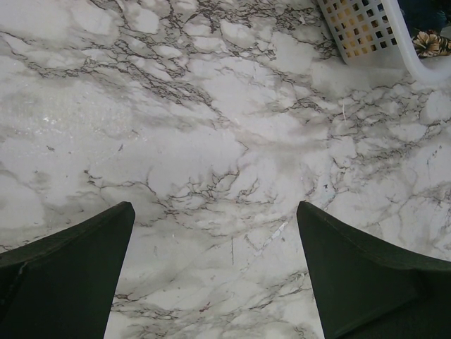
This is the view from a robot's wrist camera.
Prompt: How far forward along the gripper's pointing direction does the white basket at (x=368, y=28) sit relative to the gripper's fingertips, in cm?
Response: 19.0

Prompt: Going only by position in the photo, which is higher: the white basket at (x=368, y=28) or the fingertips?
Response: the white basket at (x=368, y=28)

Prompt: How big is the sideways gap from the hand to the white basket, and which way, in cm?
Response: 14.1 right

